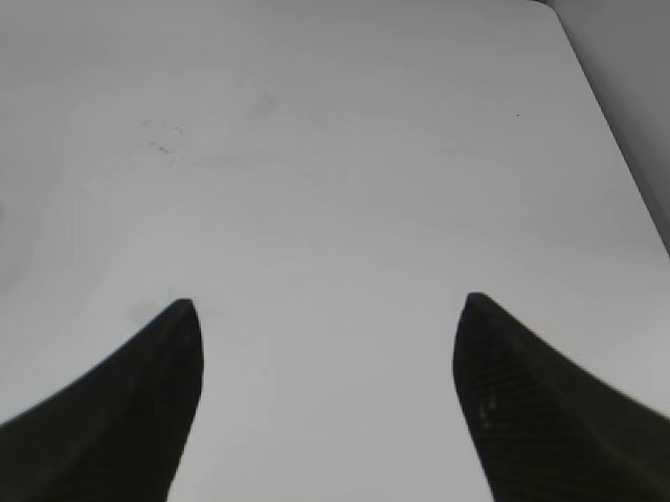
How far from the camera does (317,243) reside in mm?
386

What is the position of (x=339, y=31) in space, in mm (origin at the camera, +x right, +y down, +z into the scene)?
(3, -213, 549)

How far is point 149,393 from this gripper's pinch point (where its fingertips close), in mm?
45

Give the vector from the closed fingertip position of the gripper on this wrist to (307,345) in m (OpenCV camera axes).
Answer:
(-0.019, 0.049, 0.216)

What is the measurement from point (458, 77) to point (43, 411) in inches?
19.63

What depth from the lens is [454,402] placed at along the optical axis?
32.0 cm

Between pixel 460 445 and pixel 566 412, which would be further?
pixel 460 445

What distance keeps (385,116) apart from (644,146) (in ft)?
0.782

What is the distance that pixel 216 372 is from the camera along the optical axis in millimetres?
323

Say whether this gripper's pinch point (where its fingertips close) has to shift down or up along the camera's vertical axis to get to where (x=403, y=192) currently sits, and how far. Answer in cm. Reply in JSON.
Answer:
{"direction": "up", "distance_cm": 5.7}

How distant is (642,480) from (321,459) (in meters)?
0.264

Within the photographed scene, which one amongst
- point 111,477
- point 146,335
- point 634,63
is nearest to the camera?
point 111,477

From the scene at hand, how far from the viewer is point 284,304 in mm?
354

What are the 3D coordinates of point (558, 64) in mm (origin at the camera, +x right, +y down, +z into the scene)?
(227, -172, 532)

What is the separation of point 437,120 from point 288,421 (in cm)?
29.8

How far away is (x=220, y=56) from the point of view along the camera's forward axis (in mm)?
513

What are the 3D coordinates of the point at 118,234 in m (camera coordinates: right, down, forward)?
(-0.161, 0.002, 0.381)

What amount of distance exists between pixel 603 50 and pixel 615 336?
322mm

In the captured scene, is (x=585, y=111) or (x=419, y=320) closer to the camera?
(x=419, y=320)

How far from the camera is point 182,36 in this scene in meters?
0.530

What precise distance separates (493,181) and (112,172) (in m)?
0.312

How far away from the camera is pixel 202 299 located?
35.3cm

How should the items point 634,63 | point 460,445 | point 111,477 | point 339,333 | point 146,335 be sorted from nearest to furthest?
point 111,477, point 146,335, point 460,445, point 339,333, point 634,63

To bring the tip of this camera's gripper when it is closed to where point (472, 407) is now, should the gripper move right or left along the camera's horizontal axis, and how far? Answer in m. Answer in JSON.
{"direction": "right", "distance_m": 0.030}

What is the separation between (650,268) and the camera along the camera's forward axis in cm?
38.7

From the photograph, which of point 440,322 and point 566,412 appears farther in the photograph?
point 440,322

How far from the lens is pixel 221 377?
12.67 inches
